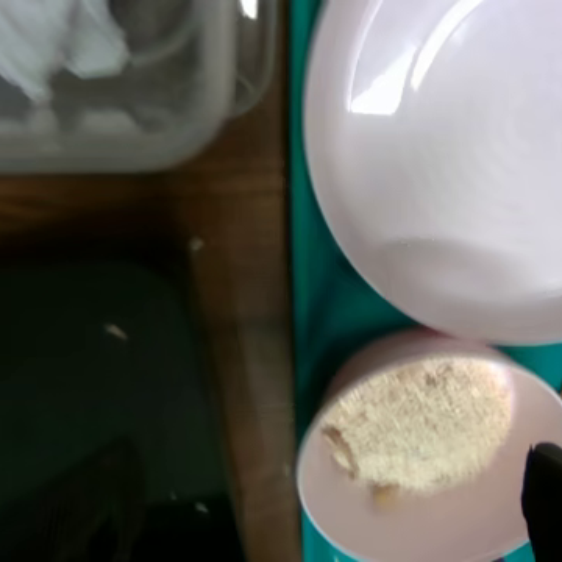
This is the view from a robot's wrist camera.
From the wrist camera view, is the crumb bowl @ 422,430 on the gripper's left side? True or false?
Answer:
false
Compute the displacement from the fingertips to the plate @ 540,155 in the end-effector frame. Give it in cm.
Answer:
right by 8.3cm, up by 2.8cm and forward by 13.6cm
how far forward must the claw go to be level with the crumb bowl @ 422,430
Give it in cm.
Answer:
12.1cm
